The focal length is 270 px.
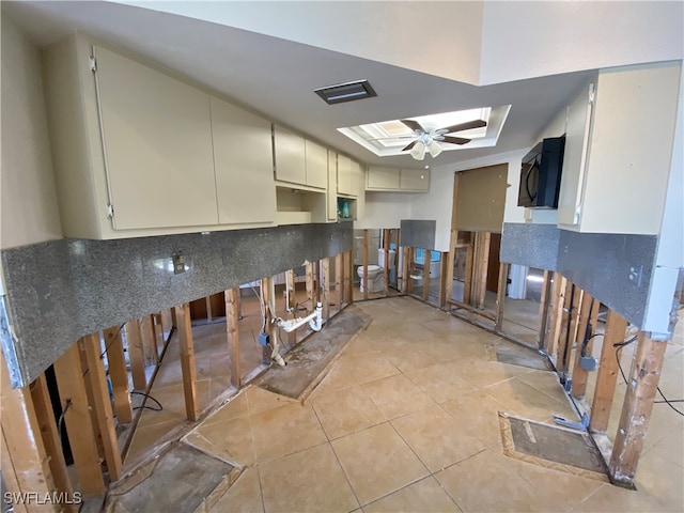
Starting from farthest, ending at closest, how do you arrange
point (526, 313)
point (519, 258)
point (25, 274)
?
point (526, 313)
point (519, 258)
point (25, 274)

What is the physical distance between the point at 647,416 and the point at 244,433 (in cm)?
292

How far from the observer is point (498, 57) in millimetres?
1406

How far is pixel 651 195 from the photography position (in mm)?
1330

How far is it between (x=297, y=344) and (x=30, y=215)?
324cm

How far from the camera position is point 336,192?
3.33 m

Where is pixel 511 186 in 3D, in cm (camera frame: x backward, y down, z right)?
(-368, -96, 233)

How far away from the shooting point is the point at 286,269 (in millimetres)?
3166

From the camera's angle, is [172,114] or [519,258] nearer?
[172,114]

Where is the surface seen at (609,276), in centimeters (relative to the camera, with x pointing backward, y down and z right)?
(-181, 13, 182)

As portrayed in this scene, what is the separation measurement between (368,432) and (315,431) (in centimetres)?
46

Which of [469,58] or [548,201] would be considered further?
[548,201]

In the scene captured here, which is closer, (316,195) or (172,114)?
(172,114)

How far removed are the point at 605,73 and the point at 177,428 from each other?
12.7ft

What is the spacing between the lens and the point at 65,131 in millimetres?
1131

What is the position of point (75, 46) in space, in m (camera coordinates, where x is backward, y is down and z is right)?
(-1.04, -0.82, -1.04)

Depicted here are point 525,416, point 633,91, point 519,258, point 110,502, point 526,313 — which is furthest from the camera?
point 526,313

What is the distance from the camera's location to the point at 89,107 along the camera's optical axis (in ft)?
3.53

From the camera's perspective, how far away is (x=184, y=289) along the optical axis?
76.1 inches

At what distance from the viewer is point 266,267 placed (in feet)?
9.11

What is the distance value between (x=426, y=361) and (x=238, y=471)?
7.73 feet

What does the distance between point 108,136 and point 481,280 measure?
537 cm

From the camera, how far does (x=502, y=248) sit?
3729 mm
